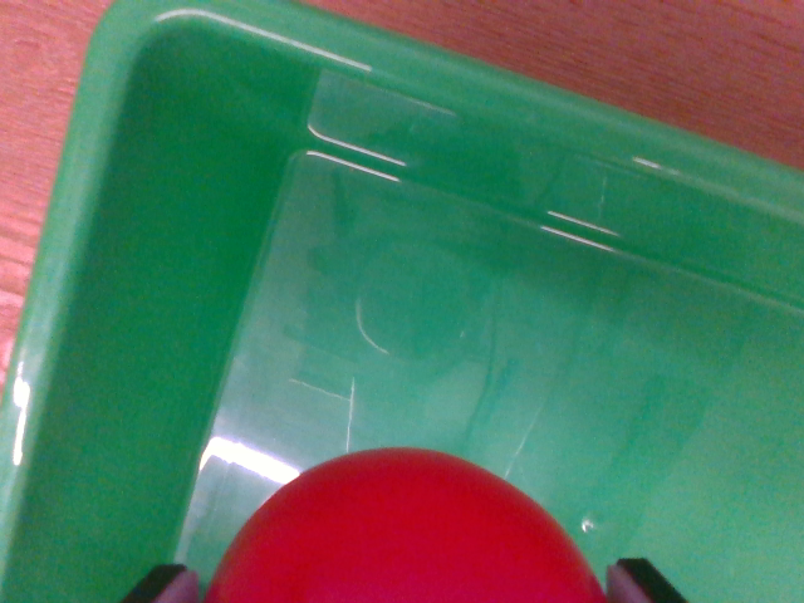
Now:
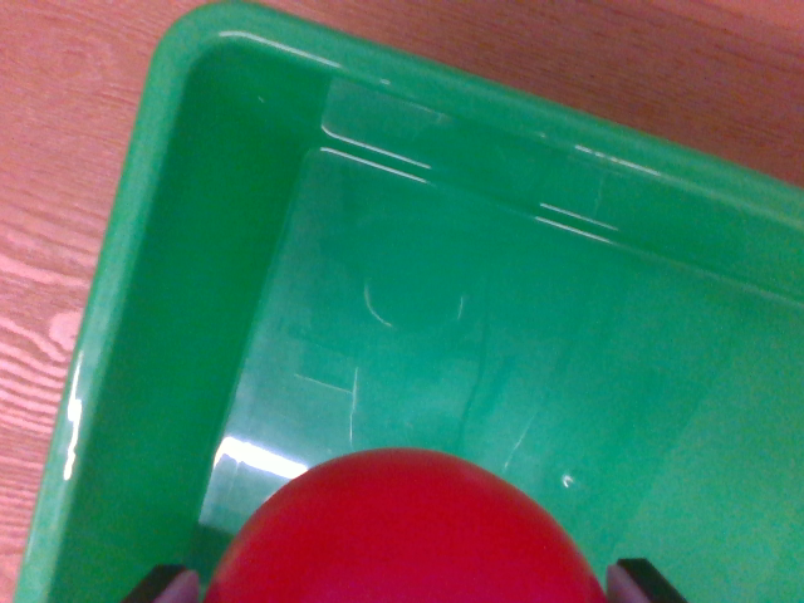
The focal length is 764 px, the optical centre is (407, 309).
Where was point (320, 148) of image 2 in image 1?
[307, 152]
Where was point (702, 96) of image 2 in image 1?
[743, 91]
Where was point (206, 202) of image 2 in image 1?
[167, 217]
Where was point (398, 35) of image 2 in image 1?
[396, 23]
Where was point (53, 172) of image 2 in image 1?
[4, 179]
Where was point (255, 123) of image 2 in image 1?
[227, 123]
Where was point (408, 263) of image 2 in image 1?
[408, 281]
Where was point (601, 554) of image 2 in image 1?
hidden
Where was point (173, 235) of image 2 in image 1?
[124, 258]
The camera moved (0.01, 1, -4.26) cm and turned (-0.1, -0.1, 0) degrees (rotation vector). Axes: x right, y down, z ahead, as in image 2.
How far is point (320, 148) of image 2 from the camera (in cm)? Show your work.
Same point in image 1: (307, 152)
Lens distortion: small
Corrected for the turn = (307, 152) rotated by (0.1, 0.1, 0) degrees = (308, 151)
Parallax in x = 308 - 320 = -12 px
Pixels from centre = 308 - 407 = -99 px
Depth = (focal length * move right - pixels from centre * move ahead) / parallax = (764 * 0.01 - (-99) * (-4.26)) / (-12) = (7.64 - 421.74) / (-12) = -414.1 / (-12) = 34.5 cm
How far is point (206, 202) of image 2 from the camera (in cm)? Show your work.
Same point in image 1: (167, 217)
Lens distortion: small
Corrected for the turn = (167, 217) rotated by (0.1, 0.1, 0) degrees = (168, 216)
Parallax in x = 168 - 206 = -38 px
Pixels from centre = 168 - 407 = -239 px
Depth = (focal length * move right - pixels from centre * move ahead) / parallax = (764 * 0.01 - (-239) * (-4.26)) / (-38) = (7.64 - 1018.14) / (-38) = -1010.5 / (-38) = 26.6 cm
